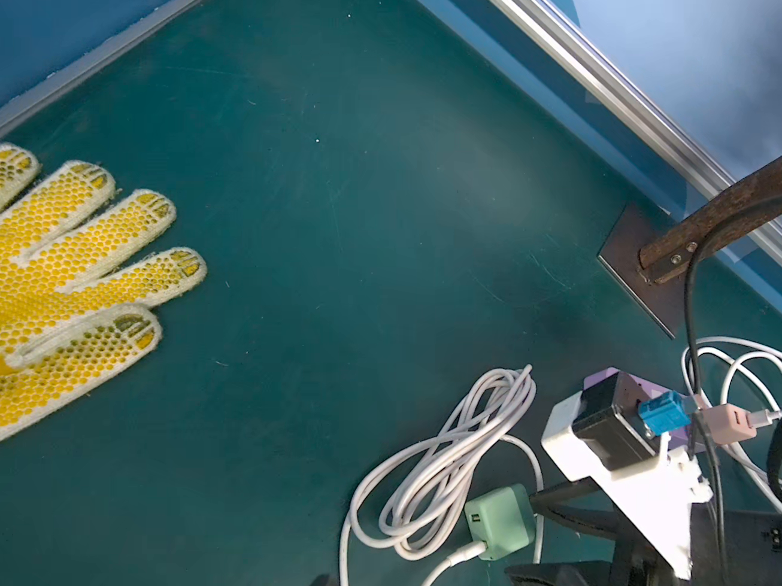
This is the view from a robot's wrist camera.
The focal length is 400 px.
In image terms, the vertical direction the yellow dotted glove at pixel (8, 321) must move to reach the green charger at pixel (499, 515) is down.
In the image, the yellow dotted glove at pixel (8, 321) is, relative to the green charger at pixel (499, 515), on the left.
